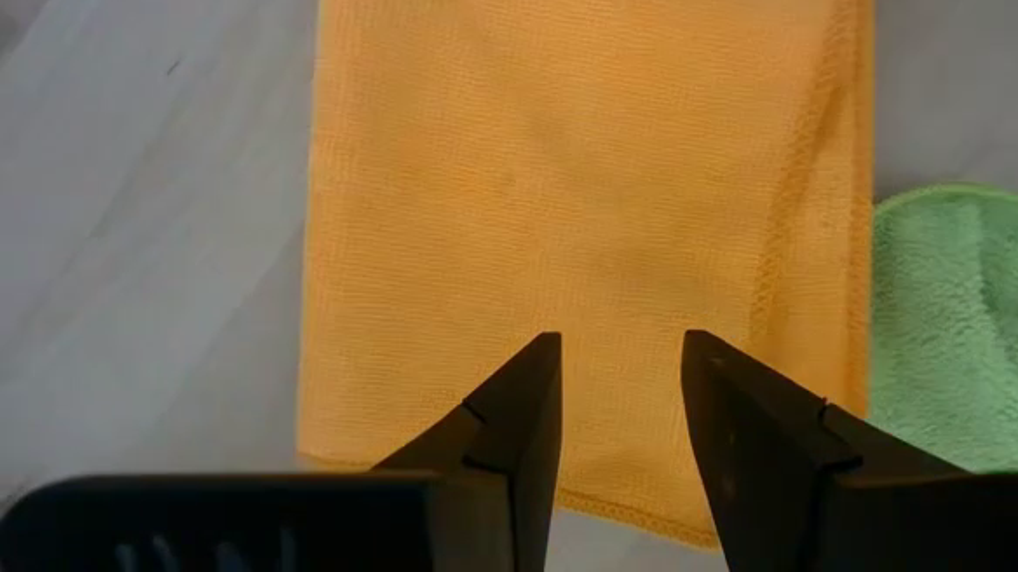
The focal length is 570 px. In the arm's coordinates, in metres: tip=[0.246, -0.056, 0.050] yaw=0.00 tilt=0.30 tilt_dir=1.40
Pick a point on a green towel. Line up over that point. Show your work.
Green towel: at (994, 272)
Where the gripper would land: (587, 318)
Offset right in the picture ≈ 0.121 m
Offset up in the picture ≈ 0.013 m
Picture right, in the arm's axes = (cos(yaw), sin(yaw)) = (cos(0.00), sin(0.00)) = (1.000, 0.000)
Picture up, in the arm's axes = (-sin(yaw), cos(yaw)) = (0.000, 1.000)
Move = offset right × picture right + offset up × picture up = 0.121 × (1.000, 0.000) + 0.013 × (0.000, 1.000) = (0.121, 0.013) m
Goal = tip + move = (0.246, -0.056) + (0.121, 0.013) = (0.367, -0.043) m
Distance to move = √(0.121² + 0.013²) = 0.122 m
Lined up before the move (within 0.02 m)? 0.122 ≥ 0.02, so no
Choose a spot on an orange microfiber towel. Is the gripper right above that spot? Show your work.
Orange microfiber towel: at (590, 161)
Where the gripper would land: (587, 318)
Offset right in the picture ≈ 0.001 m
Offset up in the picture ≈ 0.046 m
Picture right, in the arm's axes = (cos(yaw), sin(yaw)) = (cos(0.00), sin(0.00)) = (1.000, 0.000)
Picture up, in the arm's axes = (-sin(yaw), cos(yaw)) = (0.000, 1.000)
Move = offset right × picture right + offset up × picture up = 0.001 × (1.000, 0.000) + 0.046 × (0.000, 1.000) = (0.001, 0.046) m
Goal = tip + move = (0.246, -0.056) + (0.001, 0.046) = (0.247, -0.010) m
Distance to move = √(0.001² + 0.046²) = 0.046 m
Lined up (within 0.02 m)? 0.046 ≥ 0.02, so no
